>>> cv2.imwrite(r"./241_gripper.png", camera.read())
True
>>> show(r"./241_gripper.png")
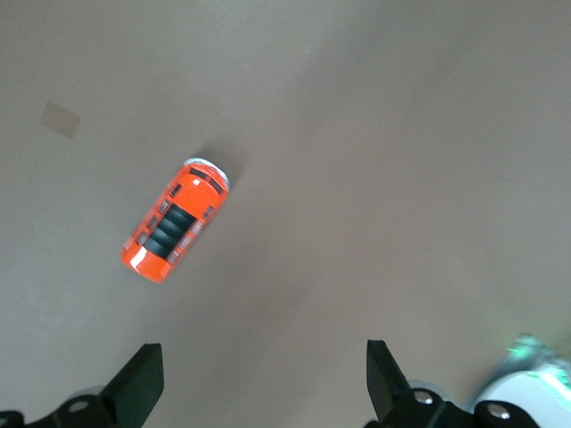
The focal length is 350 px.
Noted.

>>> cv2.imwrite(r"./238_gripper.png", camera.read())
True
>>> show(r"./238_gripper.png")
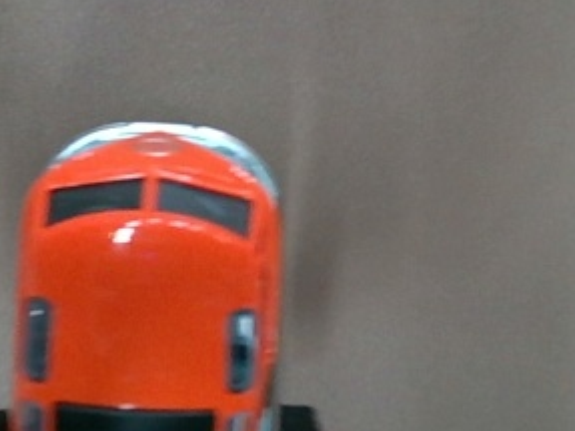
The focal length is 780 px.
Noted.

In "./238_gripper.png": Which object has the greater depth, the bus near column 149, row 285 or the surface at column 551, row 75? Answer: The surface at column 551, row 75
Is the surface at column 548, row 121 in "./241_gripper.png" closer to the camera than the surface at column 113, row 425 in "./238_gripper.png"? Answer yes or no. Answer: No
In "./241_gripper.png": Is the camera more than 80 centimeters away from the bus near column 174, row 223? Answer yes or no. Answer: No
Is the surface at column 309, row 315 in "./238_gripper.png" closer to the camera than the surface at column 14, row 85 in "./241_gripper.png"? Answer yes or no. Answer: Yes
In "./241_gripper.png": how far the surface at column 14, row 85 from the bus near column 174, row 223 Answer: 18.4 centimeters
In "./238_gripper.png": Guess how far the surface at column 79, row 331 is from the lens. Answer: 13.0 centimeters
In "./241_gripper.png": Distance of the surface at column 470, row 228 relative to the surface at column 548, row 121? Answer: 15.8 centimeters
